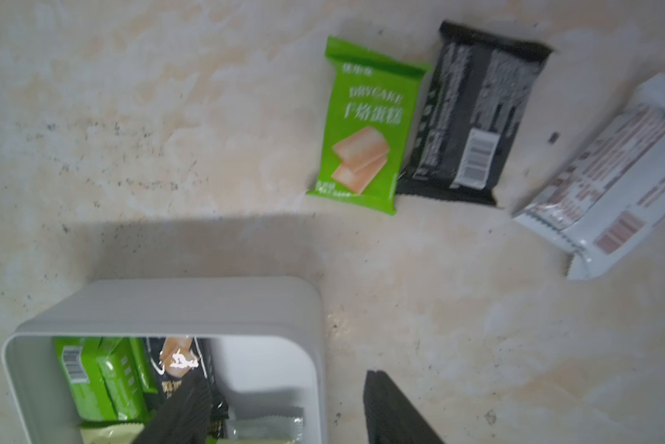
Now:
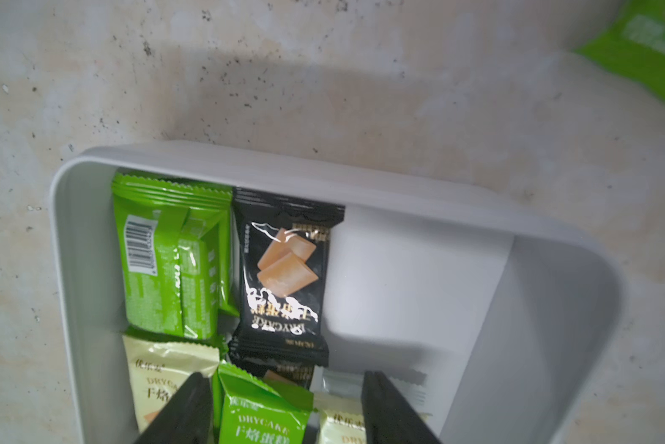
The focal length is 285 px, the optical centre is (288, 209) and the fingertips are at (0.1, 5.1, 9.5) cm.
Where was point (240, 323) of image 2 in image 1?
[161, 400]
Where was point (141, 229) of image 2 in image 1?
[72, 355]
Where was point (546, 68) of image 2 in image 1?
[300, 201]
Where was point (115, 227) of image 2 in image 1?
[56, 356]
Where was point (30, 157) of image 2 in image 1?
[2, 308]
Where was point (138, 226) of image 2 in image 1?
[70, 353]
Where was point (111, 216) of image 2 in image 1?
[53, 350]
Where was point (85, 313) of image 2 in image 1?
[43, 421]
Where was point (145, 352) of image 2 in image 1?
[96, 437]
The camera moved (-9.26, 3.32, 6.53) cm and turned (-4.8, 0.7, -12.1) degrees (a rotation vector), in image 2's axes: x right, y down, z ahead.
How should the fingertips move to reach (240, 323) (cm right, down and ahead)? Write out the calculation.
Match in image 1: (161, 400)
Lens distortion: small
Corrected for the turn = (161, 400) rotated by (4.8, -0.7, 12.1) degrees = (129, 339)
Disparity in x = 129 - 240 = -111 px
Pixels from centre = 129 - 288 = -159 px
Depth = (focal length × move right - pixels from centre × move ahead) / disparity = (285 × (-9.26) - (-159) × 6.53) / (-111) = (-2639.1 - (-1038.27)) / (-111) = -1600.83 / (-111) = 14.4 cm
Right of the camera ≈ -2.4 cm
Down from the camera ≈ 5.3 cm
From the fingertips = (right, down, depth) - fingertips = (-2.4, 5.3, 14.4) - (0.1, 5.1, 9.5) = (-2.5, 0.2, 4.9) cm
If I closed now, would that point be between the fingertips? no
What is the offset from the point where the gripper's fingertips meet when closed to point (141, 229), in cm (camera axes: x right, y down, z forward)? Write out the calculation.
Match in image 1: (72, 355)
Lens distortion: small
Corrected for the turn = (72, 355) rotated by (4.8, -0.7, 12.1) degrees = (51, 280)
Disparity in x = 51 - 141 = -90 px
Pixels from centre = 51 - 288 = -237 px
Depth = (focal length × move right - pixels from centre × move ahead) / disparity = (285 × (-9.26) - (-237) × 6.53) / (-90) = (-2639.1 - (-1547.61)) / (-90) = -1091.49 / (-90) = 12.1 cm
Right of the camera = (x - centre x) × depth / focal length = (141 - 288) × 12.1 / 285 = -6.2 cm
Down from the camera = (y - centre y) × depth / focal length = (229 - 209) × 12.1 / 285 = 0.8 cm
From the fingertips = (right, down, depth) - fingertips = (-6.2, 0.8, 12.1) - (0.1, 5.1, 9.5) = (-6.3, -4.3, 2.6) cm
If I closed now, would that point be between the fingertips? no
